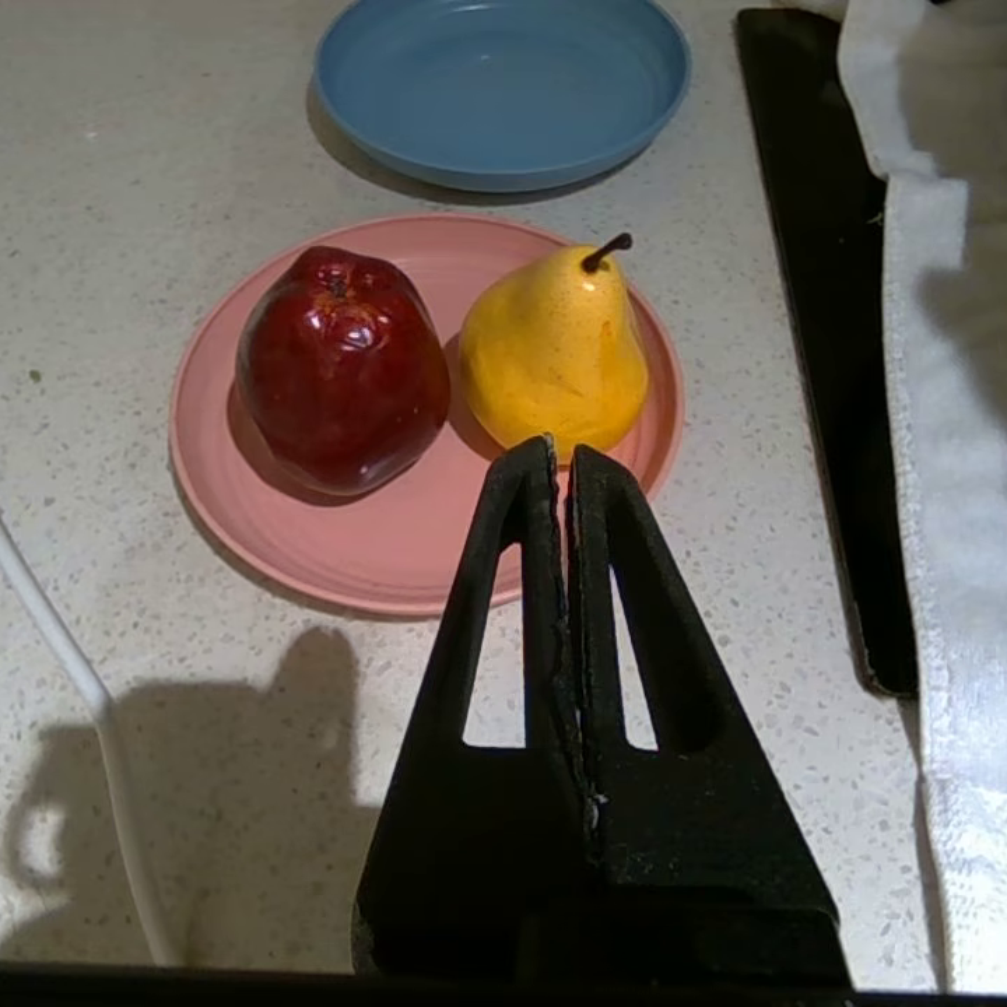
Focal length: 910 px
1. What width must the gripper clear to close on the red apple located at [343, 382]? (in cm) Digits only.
6.1
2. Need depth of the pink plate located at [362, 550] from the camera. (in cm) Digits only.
30.3
